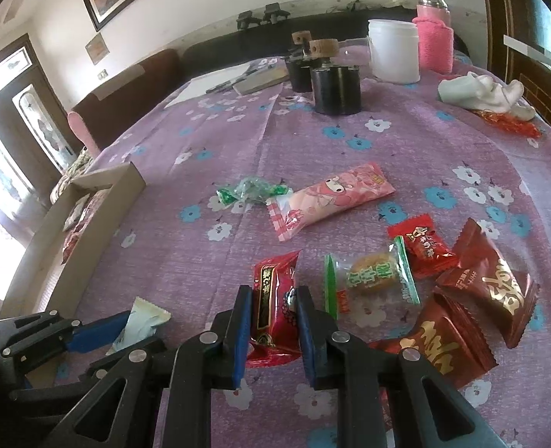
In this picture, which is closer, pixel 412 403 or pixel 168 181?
pixel 412 403

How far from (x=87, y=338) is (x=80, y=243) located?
0.343ft

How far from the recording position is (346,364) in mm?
63

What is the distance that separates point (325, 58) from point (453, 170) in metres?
0.180

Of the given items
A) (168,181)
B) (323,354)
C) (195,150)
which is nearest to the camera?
(323,354)

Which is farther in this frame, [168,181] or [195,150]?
[195,150]

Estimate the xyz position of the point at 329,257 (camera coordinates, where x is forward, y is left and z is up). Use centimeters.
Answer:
(13.5, -3.2, -1.9)

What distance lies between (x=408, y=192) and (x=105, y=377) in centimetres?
20.0

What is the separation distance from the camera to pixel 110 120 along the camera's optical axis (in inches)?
41.03

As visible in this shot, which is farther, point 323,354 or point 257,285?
point 257,285

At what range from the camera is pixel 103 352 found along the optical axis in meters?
0.127

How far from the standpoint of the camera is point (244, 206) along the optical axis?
0.188 metres

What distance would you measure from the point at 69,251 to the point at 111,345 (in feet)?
0.462

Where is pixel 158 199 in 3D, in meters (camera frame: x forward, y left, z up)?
(0.228, 0.124, 0.026)

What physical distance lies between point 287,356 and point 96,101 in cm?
150.2

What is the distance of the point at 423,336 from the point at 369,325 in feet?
0.113

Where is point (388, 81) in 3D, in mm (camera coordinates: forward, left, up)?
(298, -181, 228)

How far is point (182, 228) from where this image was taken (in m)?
0.191

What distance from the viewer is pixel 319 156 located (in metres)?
0.205

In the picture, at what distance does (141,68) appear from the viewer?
3.751 ft

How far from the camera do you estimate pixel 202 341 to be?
73mm

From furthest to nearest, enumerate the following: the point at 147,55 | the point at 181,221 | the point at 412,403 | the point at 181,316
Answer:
1. the point at 147,55
2. the point at 181,221
3. the point at 181,316
4. the point at 412,403

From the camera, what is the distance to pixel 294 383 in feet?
0.327
